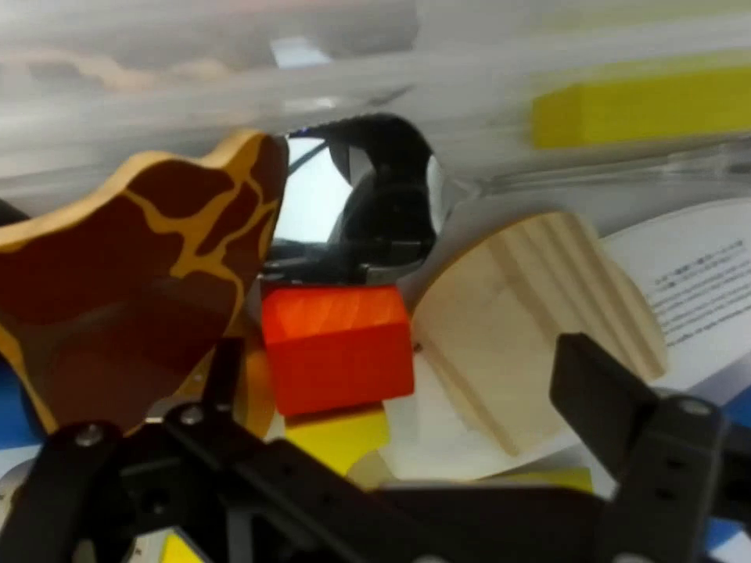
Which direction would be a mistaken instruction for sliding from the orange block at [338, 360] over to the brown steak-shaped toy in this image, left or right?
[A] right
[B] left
A
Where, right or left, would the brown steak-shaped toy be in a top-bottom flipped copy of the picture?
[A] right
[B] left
B
